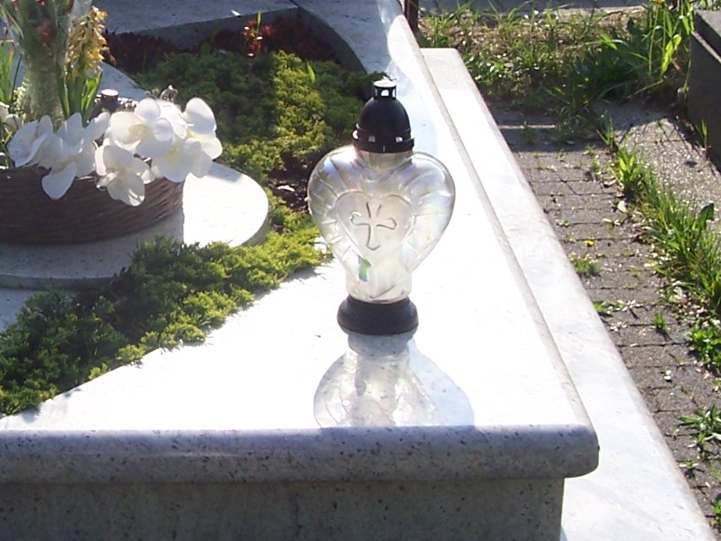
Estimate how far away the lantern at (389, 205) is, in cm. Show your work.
Edges: (361, 112), (415, 328)
Real size ≈ 27.4 cm
Size in the image = √((415 − 361)² + (328 − 112)²) = 223 px
Focal length ≈ 1870 px
Depth = focal length × real size ÷ size in the image = 1870 × 27.4 ÷ 223 = 229.8 cm
